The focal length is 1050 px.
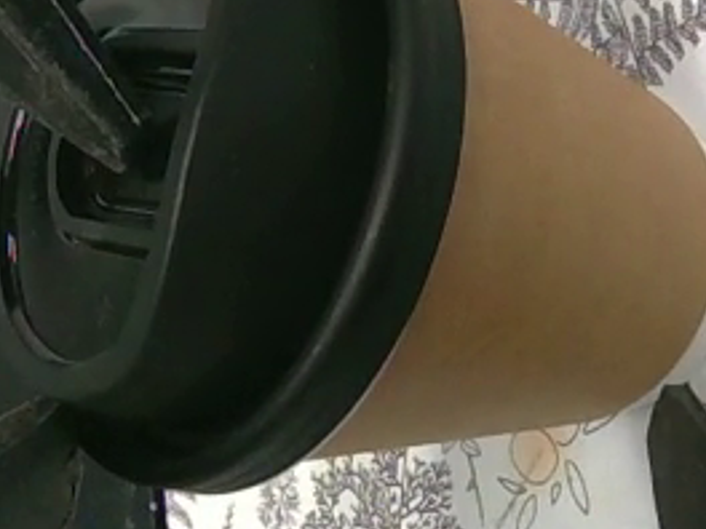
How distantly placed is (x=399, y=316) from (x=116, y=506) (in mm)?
255

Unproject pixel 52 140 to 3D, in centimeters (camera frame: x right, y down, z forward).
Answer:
(-4.3, -1.8, 15.1)

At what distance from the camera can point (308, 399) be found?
11.8cm

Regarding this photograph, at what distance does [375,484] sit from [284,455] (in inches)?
5.07

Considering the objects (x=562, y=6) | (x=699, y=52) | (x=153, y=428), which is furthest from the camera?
(x=562, y=6)

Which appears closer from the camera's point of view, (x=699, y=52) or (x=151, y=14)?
(x=151, y=14)

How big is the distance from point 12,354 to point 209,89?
0.060m

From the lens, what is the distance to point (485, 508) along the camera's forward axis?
0.222 m

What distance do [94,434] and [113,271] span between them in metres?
0.022

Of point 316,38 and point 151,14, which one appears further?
point 151,14

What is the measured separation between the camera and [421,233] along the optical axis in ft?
0.375

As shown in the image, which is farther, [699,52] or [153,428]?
[699,52]

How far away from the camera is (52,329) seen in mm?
145

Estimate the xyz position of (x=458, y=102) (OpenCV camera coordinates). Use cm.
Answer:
(1.2, -1.8, 11.7)

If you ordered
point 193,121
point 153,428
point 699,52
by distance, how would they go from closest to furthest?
point 193,121 → point 153,428 → point 699,52

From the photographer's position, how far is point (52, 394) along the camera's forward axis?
13.7 centimetres

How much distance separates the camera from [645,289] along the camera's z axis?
16.5 centimetres

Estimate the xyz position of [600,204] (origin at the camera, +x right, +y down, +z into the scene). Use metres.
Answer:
(0.035, -0.008, 0.148)

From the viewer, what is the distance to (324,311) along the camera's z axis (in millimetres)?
118

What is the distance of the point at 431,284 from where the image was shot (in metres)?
0.121

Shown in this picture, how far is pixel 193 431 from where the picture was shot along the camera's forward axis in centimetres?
12.8
